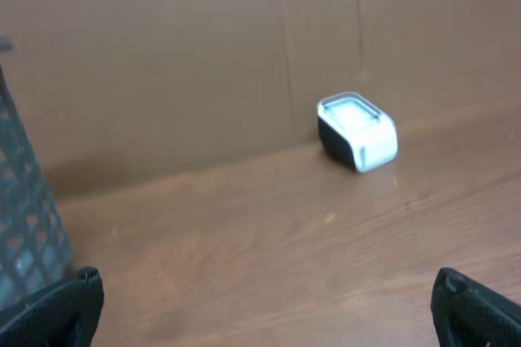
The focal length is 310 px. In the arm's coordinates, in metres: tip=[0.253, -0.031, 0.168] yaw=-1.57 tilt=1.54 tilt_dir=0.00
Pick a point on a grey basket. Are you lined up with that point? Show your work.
Grey basket: pixel (13, 249)
Where the gripper would land if it went straight down: below the picture
Error right in the picture ≈ -0.244 m
Error up in the picture ≈ 0.147 m
Picture right, in the arm's axes = (cos(yaw), sin(yaw)) = (cos(-1.57), sin(-1.57)) = (0.001, -1.000)
Picture up, in the arm's axes = (-sin(yaw), cos(yaw)) = (1.000, 0.001)
Move = error right × picture right + error up × picture up = -0.244 × (0.001, -1.000) + 0.147 × (1.000, 0.001) = (0.147, 0.244) m
Target = tip + move = (0.253, -0.031) + (0.147, 0.244) = (0.400, 0.213) m
Length of the move = √(0.147² + 0.244²) = 0.285 m
Lined up (within 0.02 m)? 0.285 ≥ 0.02, so no
